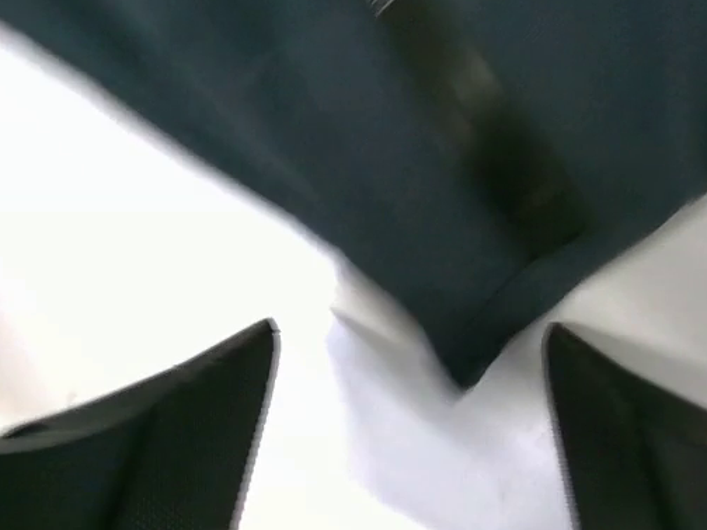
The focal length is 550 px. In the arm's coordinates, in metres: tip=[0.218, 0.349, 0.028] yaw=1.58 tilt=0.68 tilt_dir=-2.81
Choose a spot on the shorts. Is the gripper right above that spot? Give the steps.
Shorts: pixel (453, 338)
Where the gripper would land: (418, 323)
Error right in the picture ≈ 0.011 m
Error up in the picture ≈ -0.003 m
Picture right, in the arm's axes = (cos(yaw), sin(yaw)) = (cos(1.58), sin(1.58)) = (-0.009, 1.000)
Picture up, in the arm's axes = (-sin(yaw), cos(yaw)) = (-1.000, -0.009)
Move = error right × picture right + error up × picture up = 0.011 × (-0.009, 1.000) + (-0.003) × (-1.000, -0.009) = (0.003, 0.011) m
Goal = tip + move = (0.218, 0.349) + (0.003, 0.011) = (0.221, 0.360) m
Distance to move = √(0.003² + 0.011²) = 0.011 m
Lined up (within 0.02 m)? 0.011 < 0.02, so yes
